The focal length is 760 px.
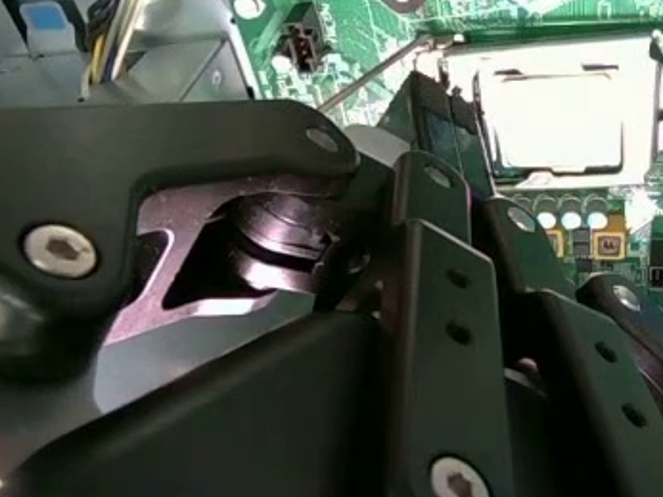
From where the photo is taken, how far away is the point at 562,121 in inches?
7.93

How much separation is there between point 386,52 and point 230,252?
0.111 m

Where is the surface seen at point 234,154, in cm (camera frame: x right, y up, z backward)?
(-1.3, 1.3, -10.5)

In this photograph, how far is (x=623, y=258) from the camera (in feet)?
0.776

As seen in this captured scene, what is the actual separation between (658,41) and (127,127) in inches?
5.60

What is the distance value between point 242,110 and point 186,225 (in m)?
0.021

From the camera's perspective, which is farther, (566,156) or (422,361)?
(566,156)

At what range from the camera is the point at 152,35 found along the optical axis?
23.8 cm

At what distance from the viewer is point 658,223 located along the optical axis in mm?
224

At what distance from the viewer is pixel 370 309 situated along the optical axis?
10.2 centimetres

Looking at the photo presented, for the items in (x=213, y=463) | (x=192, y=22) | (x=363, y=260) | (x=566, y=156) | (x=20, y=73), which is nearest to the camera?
(x=213, y=463)

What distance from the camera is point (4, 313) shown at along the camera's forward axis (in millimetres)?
72

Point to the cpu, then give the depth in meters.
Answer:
(575, 118), 0.199 meters

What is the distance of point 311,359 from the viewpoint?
8.4 centimetres

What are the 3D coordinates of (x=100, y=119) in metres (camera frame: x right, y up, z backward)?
(-0.029, 0.016, -0.097)

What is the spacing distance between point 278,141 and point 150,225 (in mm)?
25

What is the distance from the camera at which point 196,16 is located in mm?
231

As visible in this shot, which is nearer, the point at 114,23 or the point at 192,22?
the point at 114,23
